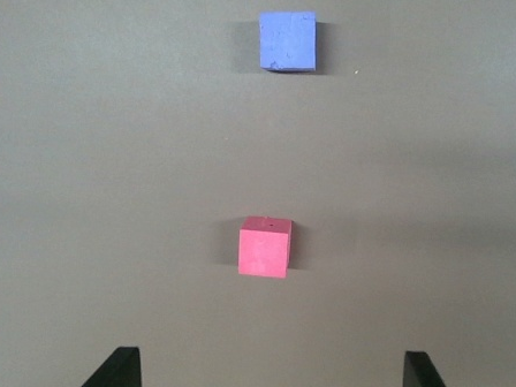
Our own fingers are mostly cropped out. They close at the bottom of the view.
How far must the fingertips go to be at the purple-blue cube seen at (288, 32)?

around 41.0 cm

How far are the pincers' tips from the red-pink cube seen at (265, 236)?

around 38.6 cm

